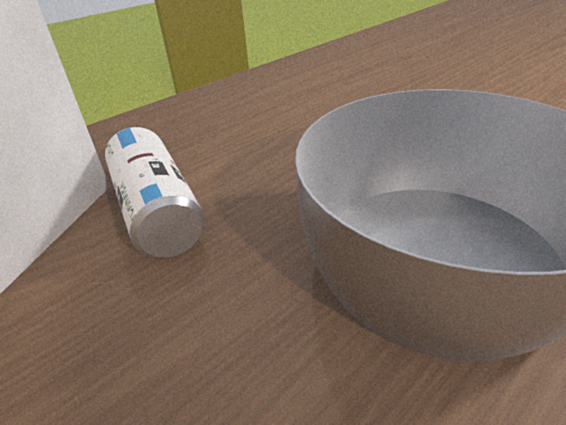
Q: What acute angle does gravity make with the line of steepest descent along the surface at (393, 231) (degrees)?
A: 90
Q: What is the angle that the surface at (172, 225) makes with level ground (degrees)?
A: 90
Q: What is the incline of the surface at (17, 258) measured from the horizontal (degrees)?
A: 90
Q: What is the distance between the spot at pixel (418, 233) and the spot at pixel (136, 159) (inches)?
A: 9
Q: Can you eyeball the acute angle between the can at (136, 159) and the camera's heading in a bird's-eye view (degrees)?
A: 24
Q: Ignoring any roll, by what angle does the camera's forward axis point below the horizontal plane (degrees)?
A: 38
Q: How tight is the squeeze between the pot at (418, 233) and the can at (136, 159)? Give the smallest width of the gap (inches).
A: 3
